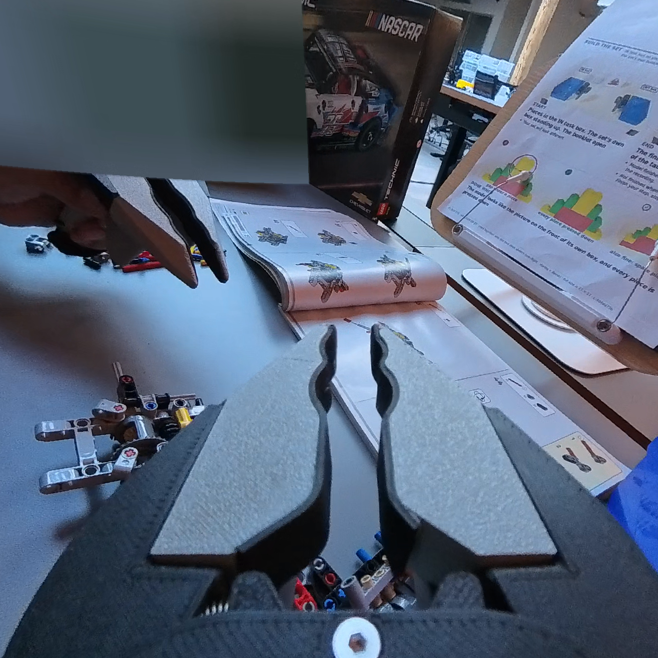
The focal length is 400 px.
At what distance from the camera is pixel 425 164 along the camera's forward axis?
14.944 ft

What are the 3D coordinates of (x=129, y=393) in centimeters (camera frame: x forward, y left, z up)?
(23.8, 11.3, -3.8)

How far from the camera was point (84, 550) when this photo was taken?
2.51 inches

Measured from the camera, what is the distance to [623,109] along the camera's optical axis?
0.41 m

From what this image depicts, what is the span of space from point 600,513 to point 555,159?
47.2 centimetres

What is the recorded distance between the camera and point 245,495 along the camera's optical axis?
72 millimetres

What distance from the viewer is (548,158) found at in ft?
1.45

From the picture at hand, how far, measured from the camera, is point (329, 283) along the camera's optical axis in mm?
384

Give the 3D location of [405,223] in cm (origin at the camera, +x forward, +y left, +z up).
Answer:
(68.9, -13.2, 17.3)

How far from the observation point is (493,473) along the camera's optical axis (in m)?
0.07

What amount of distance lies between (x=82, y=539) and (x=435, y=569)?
59 mm

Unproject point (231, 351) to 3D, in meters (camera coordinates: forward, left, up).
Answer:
(0.326, 0.075, -0.019)

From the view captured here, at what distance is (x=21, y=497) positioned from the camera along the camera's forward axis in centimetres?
20.2

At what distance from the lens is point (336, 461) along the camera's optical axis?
25.8 centimetres

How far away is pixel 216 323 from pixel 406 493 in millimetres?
303
